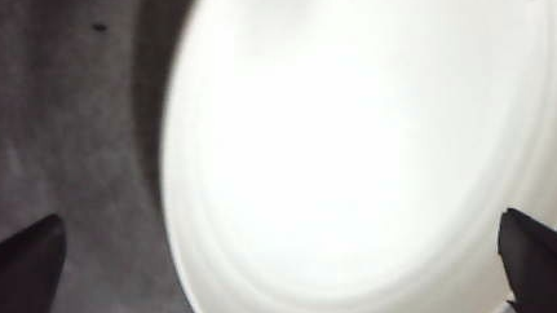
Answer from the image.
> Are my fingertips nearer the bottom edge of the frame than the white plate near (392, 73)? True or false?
true
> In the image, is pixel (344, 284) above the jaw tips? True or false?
false
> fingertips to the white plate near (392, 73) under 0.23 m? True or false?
true
